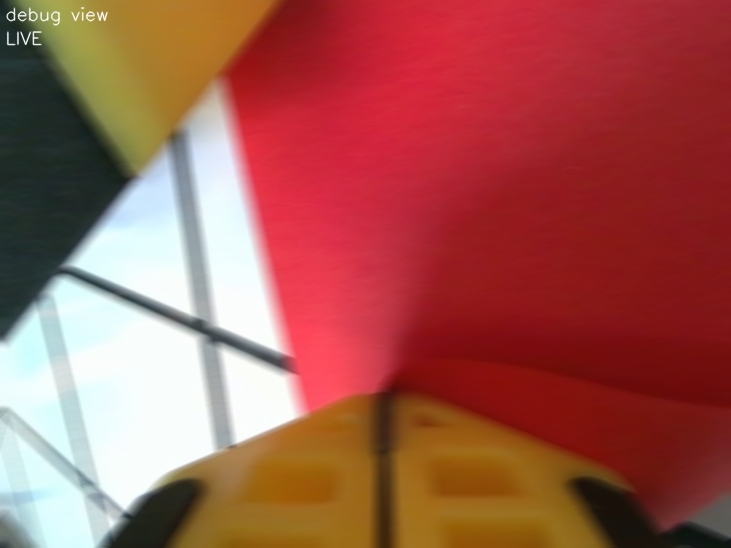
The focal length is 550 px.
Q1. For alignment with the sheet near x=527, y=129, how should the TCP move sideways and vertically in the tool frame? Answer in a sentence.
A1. You'd go 1.8 centimeters right and 5.1 centimeters up.

